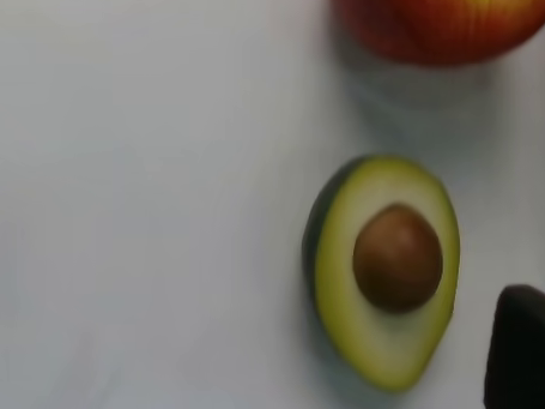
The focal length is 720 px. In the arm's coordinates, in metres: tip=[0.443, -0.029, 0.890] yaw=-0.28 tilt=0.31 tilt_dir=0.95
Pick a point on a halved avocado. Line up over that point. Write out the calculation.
Halved avocado: at (386, 271)
Going straight down, the gripper lands at: (155, 161)
Error right in the image ≈ 0.072 m
Error up in the image ≈ -0.030 m
Image right, in the arm's axes = (cos(yaw), sin(yaw)) = (cos(-0.28), sin(-0.28)) = (0.961, -0.276)
Image up, in the arm's axes = (-sin(yaw), cos(yaw)) = (0.276, 0.961)
Move = error right × image right + error up × image up = 0.072 × (0.961, -0.276) + (-0.030) × (0.276, 0.961) = (0.061, -0.049) m
New position = tip + move = (0.443, -0.029) + (0.061, -0.049) = (0.504, -0.078) m
Distance to move = √(0.061² + (-0.049)²) = 0.078 m
Lined up to begin with (within 0.02 m)? 0.078 ≥ 0.02, so no
